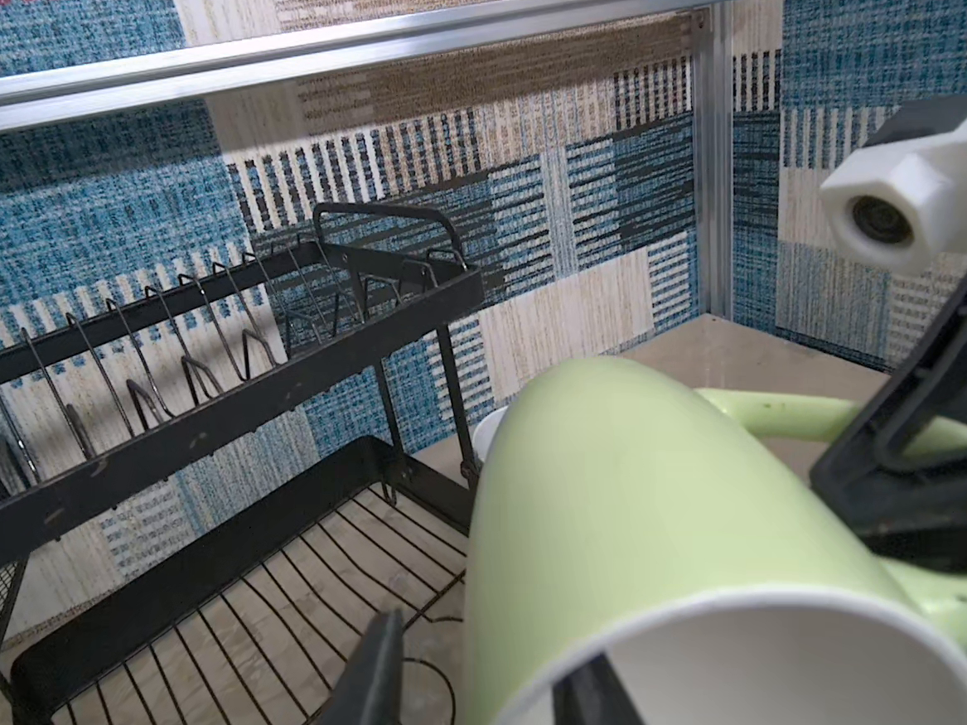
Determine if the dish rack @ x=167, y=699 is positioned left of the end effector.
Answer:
yes
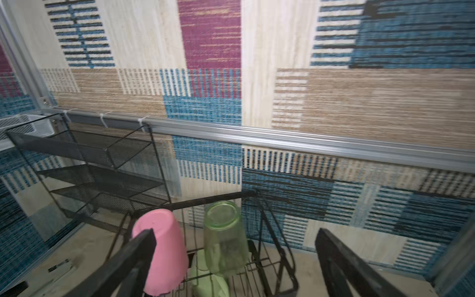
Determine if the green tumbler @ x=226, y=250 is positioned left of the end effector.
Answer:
yes
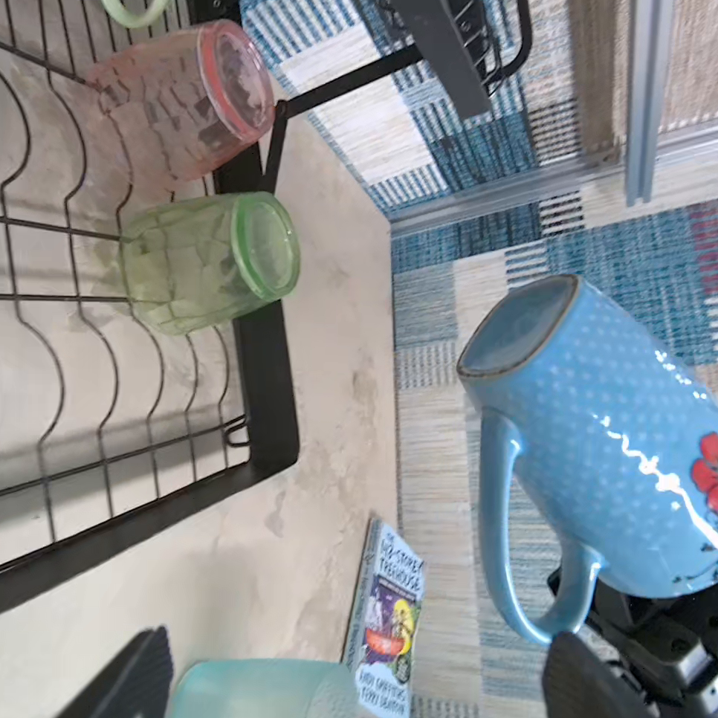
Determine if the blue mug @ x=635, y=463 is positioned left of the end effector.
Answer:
no
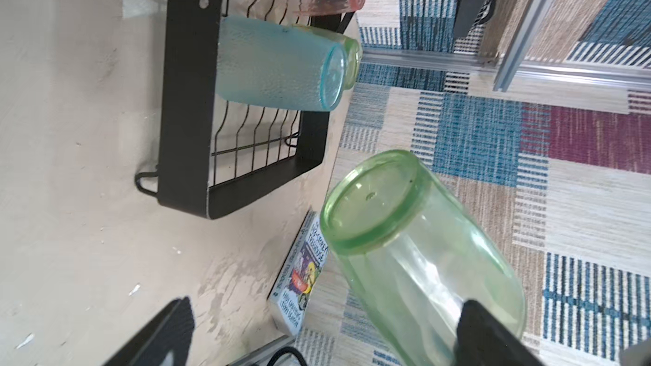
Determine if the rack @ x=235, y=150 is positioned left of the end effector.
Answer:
yes
